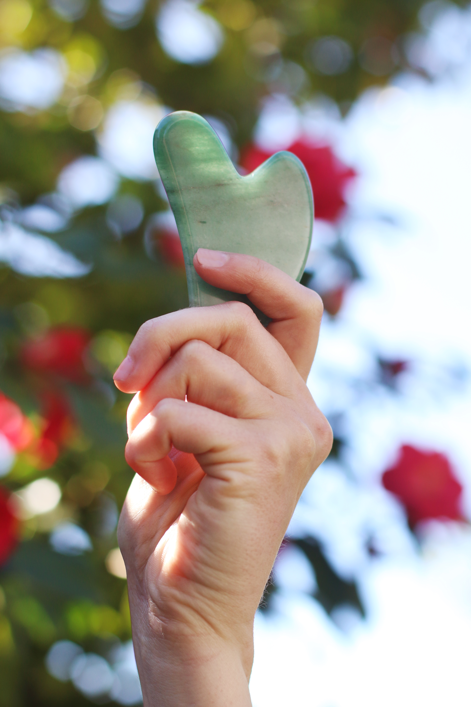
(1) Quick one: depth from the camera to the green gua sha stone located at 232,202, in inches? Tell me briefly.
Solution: 14in or so.
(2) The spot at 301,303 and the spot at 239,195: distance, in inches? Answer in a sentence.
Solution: They're about 2in apart.
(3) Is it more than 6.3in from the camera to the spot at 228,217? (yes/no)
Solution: yes
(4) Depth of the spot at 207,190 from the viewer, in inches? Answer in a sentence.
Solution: Its depth is about 13in.
